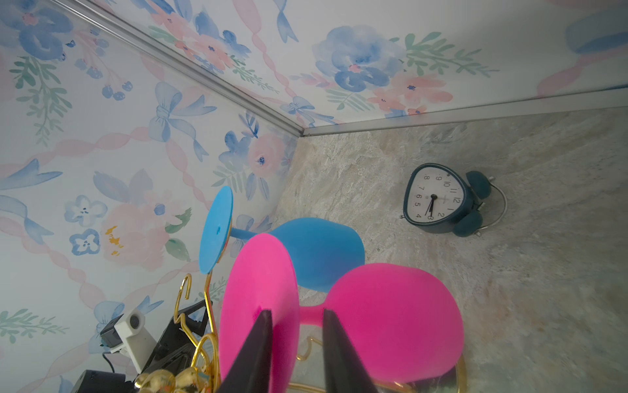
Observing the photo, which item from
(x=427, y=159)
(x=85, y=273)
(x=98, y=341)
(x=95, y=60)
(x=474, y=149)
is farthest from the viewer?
(x=98, y=341)

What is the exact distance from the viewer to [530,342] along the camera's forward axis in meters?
0.233

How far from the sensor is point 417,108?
0.411 m

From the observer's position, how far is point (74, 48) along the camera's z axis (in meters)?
0.482

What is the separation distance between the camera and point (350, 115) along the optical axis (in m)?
0.547

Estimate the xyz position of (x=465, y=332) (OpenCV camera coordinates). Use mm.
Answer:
(213, 160, 275)

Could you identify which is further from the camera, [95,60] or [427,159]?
[95,60]

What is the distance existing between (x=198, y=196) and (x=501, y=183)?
67.5cm

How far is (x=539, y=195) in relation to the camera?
0.838ft

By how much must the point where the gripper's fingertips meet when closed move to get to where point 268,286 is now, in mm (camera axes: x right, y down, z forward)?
(-13, -9, 13)

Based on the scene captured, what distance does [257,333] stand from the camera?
79 mm

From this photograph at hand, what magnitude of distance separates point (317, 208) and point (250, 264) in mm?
461

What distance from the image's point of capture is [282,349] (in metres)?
0.083

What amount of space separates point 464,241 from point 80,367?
0.916 m

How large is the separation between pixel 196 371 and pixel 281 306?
13.5 centimetres

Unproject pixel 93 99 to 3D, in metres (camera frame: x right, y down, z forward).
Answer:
(-0.472, -0.211, 0.509)

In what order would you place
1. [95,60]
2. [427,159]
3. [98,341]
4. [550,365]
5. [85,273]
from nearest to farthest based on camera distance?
1. [550,365]
2. [427,159]
3. [95,60]
4. [85,273]
5. [98,341]

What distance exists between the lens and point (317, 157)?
0.640m

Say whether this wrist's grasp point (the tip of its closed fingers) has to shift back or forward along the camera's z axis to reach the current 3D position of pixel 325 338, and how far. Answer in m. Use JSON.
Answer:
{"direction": "back", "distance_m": 0.019}

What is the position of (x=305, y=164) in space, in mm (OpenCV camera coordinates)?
(25, -92, 678)

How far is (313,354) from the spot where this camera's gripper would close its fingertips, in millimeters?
452

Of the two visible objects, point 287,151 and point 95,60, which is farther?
point 287,151

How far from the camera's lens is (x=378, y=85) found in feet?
1.303

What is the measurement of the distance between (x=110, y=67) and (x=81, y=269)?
460 mm

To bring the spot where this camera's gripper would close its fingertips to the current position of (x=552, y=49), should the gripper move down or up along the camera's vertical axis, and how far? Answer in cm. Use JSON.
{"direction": "up", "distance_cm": 19.5}

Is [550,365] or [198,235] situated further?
[198,235]

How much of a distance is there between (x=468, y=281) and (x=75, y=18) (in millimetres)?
868
